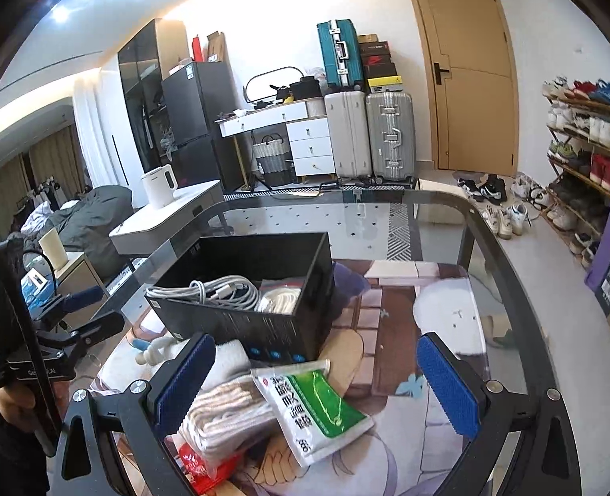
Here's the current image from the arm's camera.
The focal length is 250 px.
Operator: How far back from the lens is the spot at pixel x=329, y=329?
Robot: roughly 9.5 inches
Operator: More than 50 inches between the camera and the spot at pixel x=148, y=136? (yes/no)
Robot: yes
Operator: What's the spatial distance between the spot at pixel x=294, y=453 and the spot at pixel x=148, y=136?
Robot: roughly 126.9 inches
